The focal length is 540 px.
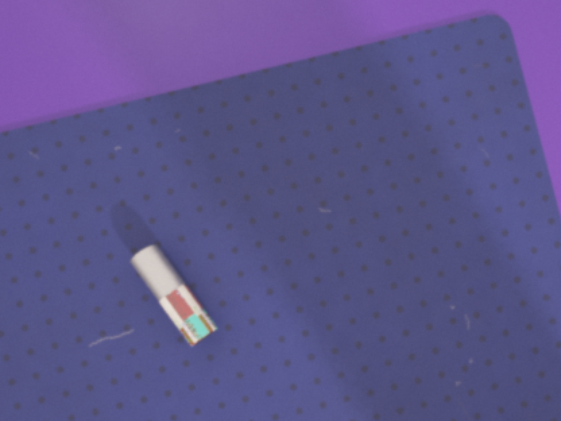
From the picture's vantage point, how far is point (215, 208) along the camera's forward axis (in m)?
0.275

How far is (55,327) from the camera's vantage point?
279 millimetres

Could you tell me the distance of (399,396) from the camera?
0.253 m

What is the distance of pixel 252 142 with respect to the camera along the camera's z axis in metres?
0.276

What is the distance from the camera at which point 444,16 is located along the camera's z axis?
272 mm

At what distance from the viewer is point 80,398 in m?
0.273

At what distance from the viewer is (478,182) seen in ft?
0.849

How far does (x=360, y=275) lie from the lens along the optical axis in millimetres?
262
